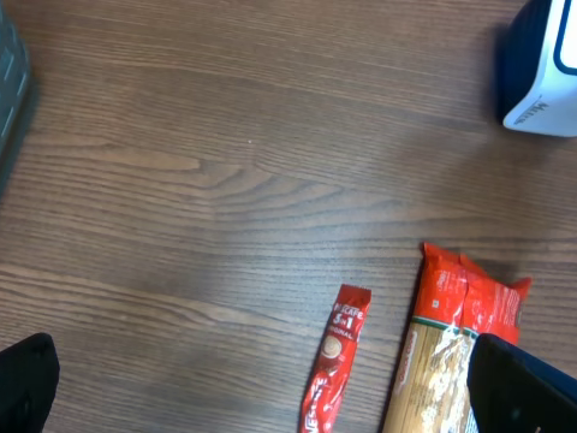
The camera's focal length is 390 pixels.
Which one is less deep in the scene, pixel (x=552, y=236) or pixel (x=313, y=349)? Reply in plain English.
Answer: Should be pixel (x=313, y=349).
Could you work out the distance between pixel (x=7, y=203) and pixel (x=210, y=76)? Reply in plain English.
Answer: Estimated: 0.215 m.
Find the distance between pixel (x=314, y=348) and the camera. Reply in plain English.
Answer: Pixel (x=314, y=348) sits about 0.327 m away.
